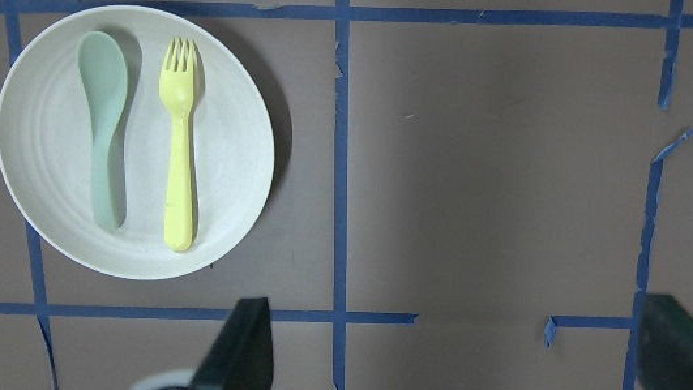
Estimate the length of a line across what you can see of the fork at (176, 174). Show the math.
Physical span ≈ 15.5 cm
Edges: (175, 249), (178, 38)
Span in pixels = √((178 - 175)² + (249 - 38)²) = 211 px
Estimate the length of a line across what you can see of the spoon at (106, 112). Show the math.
Physical span ≈ 14.5 cm
Edges: (99, 32), (117, 227)
Span in pixels = √((117 - 99)² + (227 - 32)²) = 196 px
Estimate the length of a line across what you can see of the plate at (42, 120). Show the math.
Physical span ≈ 19.8 cm
Edges: (135, 7), (135, 278)
Span in pixels = 278 - 7 = 271 px
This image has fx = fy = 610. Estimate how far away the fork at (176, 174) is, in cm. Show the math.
Distance = focal length × physical span / span in pixels = 610 × 15.5 / 211 = 44.8 cm
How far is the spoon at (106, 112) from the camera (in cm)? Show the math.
Distance = focal length × physical span / span in pixels = 610 × 14.5 / 196 = 45.1 cm
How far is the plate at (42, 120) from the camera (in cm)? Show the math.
Distance = focal length × physical span / span in pixels = 610 × 19.8 / 271 = 44.6 cm
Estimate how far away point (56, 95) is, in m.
0.44
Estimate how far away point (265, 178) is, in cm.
45.1
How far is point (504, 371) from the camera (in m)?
0.50
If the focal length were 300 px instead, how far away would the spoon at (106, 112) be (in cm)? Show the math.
Distance = focal length × physical span / span in pixels = 300 × 14.5 / 196 = 22.2 cm
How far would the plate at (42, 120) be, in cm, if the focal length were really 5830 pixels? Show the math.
Distance = focal length × physical span / span in pixels = 5830 × 19.8 / 271 = 426.0 cm
